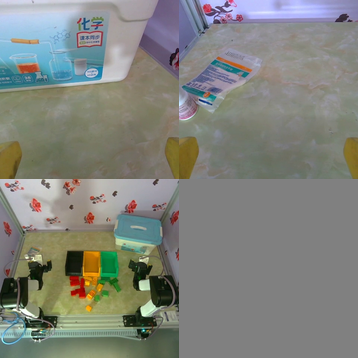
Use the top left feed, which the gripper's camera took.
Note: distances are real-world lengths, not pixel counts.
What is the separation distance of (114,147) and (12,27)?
16.5 cm

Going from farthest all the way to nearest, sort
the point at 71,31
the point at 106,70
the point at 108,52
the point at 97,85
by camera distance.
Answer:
the point at 97,85
the point at 106,70
the point at 108,52
the point at 71,31

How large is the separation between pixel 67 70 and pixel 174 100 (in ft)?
0.534

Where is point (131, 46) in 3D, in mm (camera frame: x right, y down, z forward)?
(53, -55, 182)

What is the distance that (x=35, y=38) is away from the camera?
0.153m

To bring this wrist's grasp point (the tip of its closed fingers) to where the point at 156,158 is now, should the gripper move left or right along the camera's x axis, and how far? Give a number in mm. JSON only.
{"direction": "right", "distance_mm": 71}

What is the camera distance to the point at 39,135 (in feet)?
0.570

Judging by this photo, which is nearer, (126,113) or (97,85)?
(126,113)

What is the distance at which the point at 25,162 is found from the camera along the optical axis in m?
0.152

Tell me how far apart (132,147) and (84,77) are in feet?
0.364

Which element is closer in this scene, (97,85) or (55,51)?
(55,51)

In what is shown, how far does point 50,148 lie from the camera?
16.3 cm

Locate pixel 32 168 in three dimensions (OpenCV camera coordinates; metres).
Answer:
(-0.058, 0.081, 0.149)

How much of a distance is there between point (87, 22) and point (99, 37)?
0.024 metres

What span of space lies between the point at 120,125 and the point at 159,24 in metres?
0.281

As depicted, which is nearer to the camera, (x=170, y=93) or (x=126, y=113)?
(x=126, y=113)

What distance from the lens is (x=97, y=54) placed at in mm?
182

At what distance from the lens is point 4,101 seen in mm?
209

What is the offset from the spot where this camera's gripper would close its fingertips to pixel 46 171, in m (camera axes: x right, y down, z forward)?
(-0.046, 0.047, 0.054)

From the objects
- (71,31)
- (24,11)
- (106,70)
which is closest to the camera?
(24,11)

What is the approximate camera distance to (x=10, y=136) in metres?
0.172

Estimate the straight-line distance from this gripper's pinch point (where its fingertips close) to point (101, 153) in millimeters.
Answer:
76

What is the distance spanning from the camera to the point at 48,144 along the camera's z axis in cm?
16.7

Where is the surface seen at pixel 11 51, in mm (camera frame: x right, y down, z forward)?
(-86, -42, 160)

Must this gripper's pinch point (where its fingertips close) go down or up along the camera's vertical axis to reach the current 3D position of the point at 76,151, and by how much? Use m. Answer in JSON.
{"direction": "down", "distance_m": 0.033}

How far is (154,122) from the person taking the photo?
0.615 ft

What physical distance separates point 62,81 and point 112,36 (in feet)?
0.304
